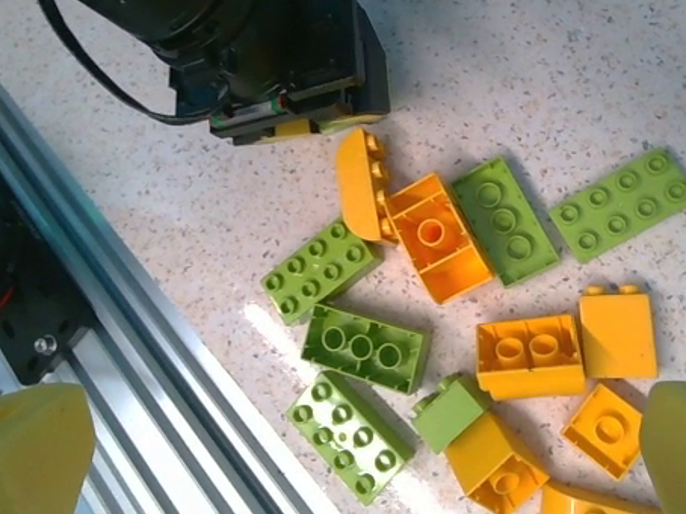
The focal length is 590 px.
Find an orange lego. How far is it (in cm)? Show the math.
Location: (529, 359)
Edge pixels: (478, 362), (579, 353)
Span in pixels = √((579 − 478)² + (362 − 353)²) = 101 px
True span ≈ 4.7 cm
Depth = focal length × true span ÷ span in pixels = 590 × 4.7 ÷ 101 = 27.5 cm
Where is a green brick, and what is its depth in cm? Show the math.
Location: (650, 189)
Edge pixels: (565, 239), (681, 171)
Span in pixels = √((681 − 565)² + (239 − 171)²) = 134 px
True span ≈ 6.4 cm
Depth = focal length × true span ÷ span in pixels = 590 × 6.4 ÷ 134 = 28.2 cm
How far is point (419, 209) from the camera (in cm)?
29.6
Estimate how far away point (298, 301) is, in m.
0.331
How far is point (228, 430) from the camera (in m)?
0.354
